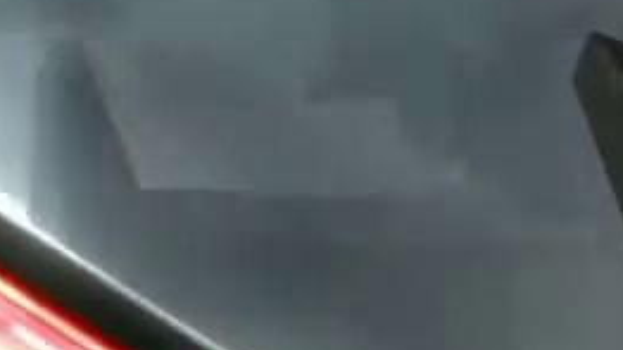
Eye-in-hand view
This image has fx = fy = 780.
Q: what is distance of the point at <184, 8> to the camera
Measure in millimeters.
A: 161
Q: Tell me the distance from the viewpoint to the point at <548, 227>. Measure in millimeters.
A: 171
Q: What's the camera depth reading for the point at <284, 53>, in millimeters?
A: 164
Q: How long would a straight line from the point at <548, 227> to the point at <284, 53> be, in millimeters?
A: 65
Q: Estimate the camera's range to the point at <117, 296>. Measure in millimeters.
A: 154
Q: Where along the depth axis is the point at <179, 303>, counting from the camera, in millimeters?
A: 156
Q: How much distance separates the camera from the point at <200, 151>, in millimeters?
A: 159
